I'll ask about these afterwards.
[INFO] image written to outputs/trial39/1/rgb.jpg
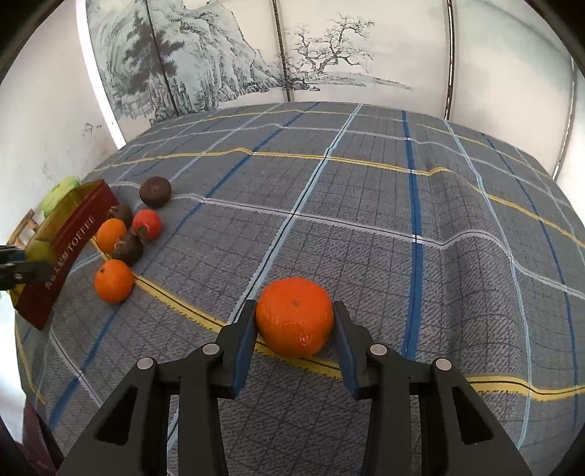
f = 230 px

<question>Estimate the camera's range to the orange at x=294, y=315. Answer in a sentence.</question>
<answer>The distance between the lens and the orange at x=294, y=315 is 0.098 m.</answer>
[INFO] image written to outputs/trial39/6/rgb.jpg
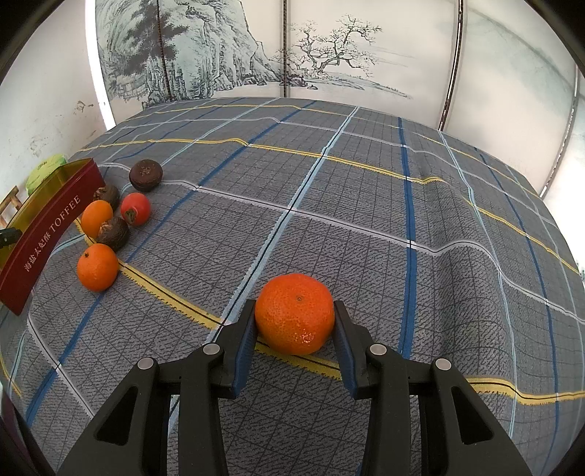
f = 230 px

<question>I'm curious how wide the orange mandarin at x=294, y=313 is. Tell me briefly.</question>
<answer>For the orange mandarin at x=294, y=313, the width is 0.039 m.</answer>
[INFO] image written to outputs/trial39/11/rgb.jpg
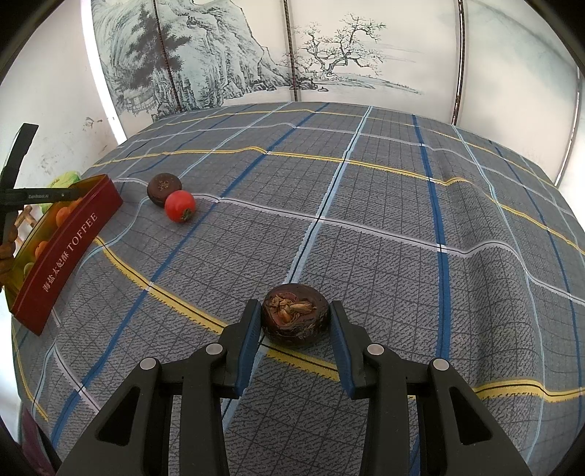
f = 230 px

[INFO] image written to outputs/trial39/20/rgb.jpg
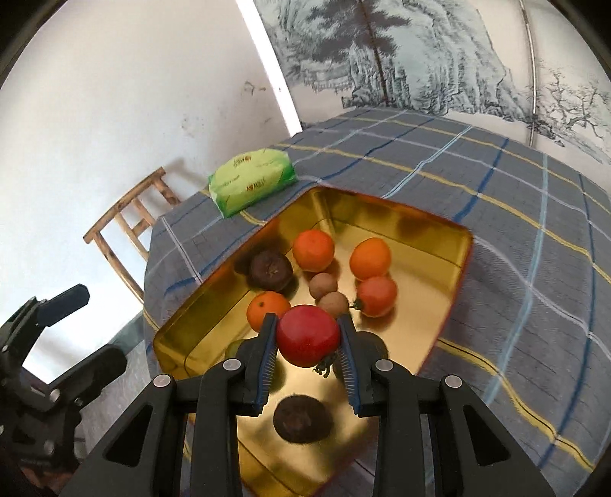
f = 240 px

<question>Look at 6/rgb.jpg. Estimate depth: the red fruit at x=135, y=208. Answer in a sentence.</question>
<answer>The camera depth at the red fruit at x=135, y=208 is 0.162 m.</answer>
